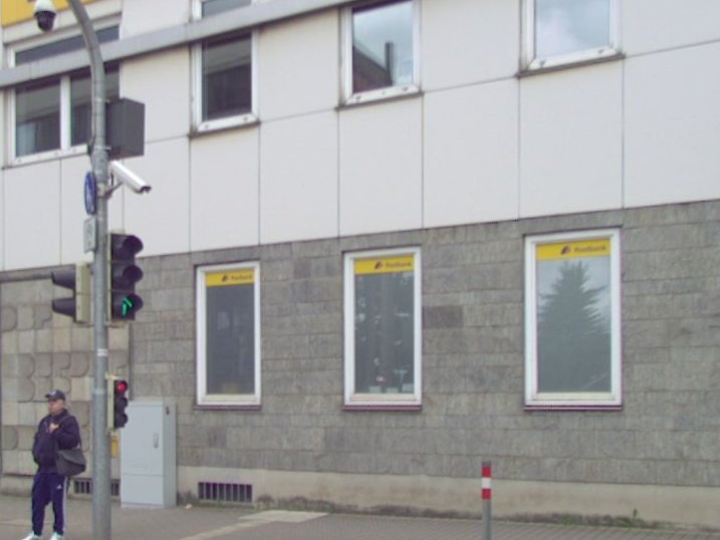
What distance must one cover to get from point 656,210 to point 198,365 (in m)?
6.12

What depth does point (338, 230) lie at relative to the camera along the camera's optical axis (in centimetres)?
1297

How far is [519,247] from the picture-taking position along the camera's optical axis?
12.0 m

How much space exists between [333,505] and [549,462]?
2766 mm

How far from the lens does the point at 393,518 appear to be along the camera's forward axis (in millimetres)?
12301

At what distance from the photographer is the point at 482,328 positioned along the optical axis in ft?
39.6

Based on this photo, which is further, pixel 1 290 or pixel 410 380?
pixel 1 290

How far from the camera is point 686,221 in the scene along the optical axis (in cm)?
1127

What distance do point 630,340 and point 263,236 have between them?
4.81 meters

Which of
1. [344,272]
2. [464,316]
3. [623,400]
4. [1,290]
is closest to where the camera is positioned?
[623,400]

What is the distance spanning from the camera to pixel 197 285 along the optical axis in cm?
1389

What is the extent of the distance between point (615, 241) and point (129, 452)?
689cm

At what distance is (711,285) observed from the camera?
11.1 m

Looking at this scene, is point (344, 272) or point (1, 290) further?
point (1, 290)

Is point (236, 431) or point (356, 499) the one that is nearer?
point (356, 499)

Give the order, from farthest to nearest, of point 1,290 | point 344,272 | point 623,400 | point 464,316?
point 1,290, point 344,272, point 464,316, point 623,400

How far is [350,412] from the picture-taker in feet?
41.4

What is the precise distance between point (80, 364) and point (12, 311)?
1.66 m

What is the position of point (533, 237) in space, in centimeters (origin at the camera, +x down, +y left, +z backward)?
(-34, -195, -1200)

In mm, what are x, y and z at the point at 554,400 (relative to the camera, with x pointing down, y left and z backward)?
(1462, -2173, -11715)

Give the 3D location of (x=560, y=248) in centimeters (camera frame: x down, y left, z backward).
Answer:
(-21, -223, -1192)

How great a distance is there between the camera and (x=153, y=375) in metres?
14.0

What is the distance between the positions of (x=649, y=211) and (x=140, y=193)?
18.2ft
